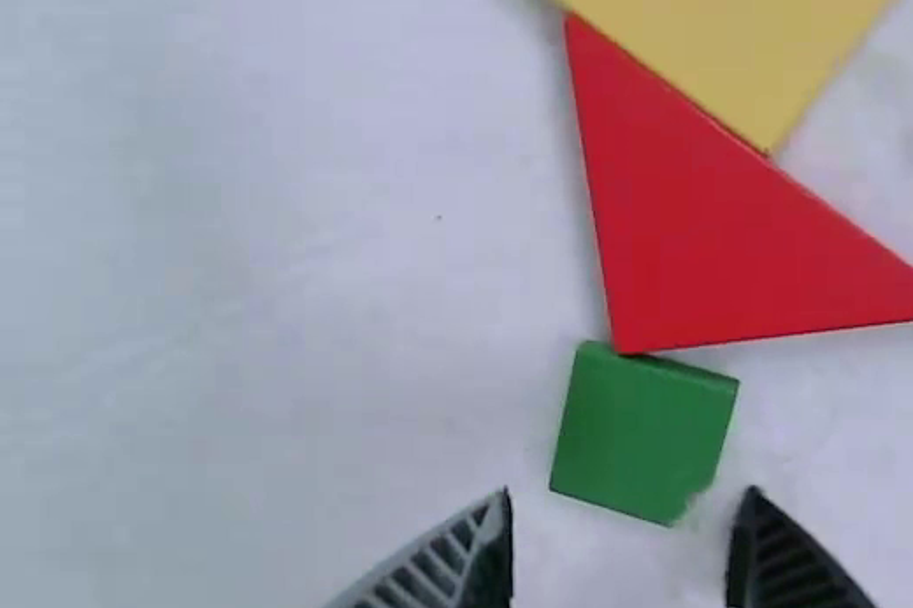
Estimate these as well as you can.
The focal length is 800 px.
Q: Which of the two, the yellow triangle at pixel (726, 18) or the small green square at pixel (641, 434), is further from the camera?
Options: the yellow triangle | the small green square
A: the small green square
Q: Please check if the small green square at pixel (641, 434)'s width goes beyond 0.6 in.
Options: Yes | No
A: Yes
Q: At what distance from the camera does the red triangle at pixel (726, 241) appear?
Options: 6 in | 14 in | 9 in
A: 6 in
